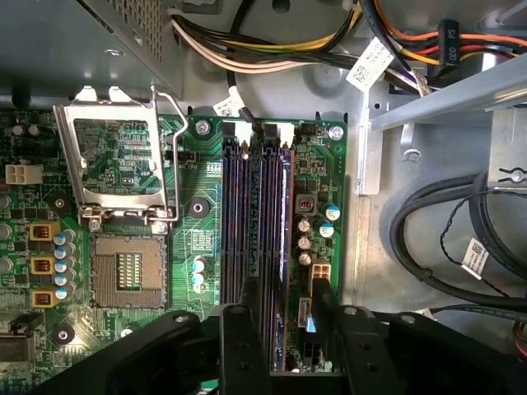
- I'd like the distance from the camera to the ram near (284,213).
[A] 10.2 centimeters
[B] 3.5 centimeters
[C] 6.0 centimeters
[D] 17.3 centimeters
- [D]
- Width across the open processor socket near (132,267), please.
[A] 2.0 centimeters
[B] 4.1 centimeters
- [B]
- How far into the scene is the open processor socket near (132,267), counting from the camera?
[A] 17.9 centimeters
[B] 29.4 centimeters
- [A]
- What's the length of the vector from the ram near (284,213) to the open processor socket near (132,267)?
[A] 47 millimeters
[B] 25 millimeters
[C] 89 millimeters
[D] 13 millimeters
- [C]
